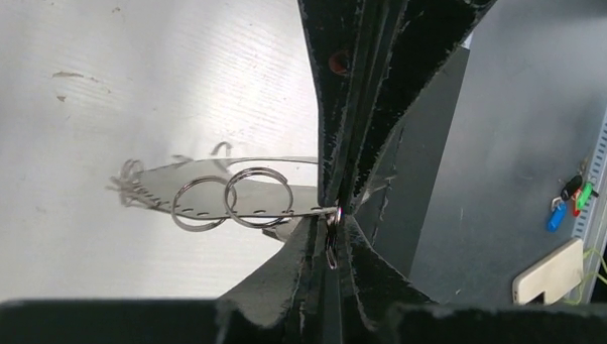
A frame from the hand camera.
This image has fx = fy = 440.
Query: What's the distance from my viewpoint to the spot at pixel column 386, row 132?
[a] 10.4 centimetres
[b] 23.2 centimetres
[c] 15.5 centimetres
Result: [a] 10.4 centimetres
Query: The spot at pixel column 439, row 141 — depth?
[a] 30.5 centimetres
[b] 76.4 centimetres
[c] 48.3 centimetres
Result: [c] 48.3 centimetres
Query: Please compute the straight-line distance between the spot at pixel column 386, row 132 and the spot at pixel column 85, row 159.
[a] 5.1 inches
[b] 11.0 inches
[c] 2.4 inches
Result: [b] 11.0 inches
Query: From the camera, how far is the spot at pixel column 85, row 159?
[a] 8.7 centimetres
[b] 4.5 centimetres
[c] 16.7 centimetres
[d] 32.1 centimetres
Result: [d] 32.1 centimetres
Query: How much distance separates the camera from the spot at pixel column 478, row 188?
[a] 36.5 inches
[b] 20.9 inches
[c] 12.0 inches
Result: [b] 20.9 inches
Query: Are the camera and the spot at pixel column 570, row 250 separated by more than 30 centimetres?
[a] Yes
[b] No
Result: [a] Yes
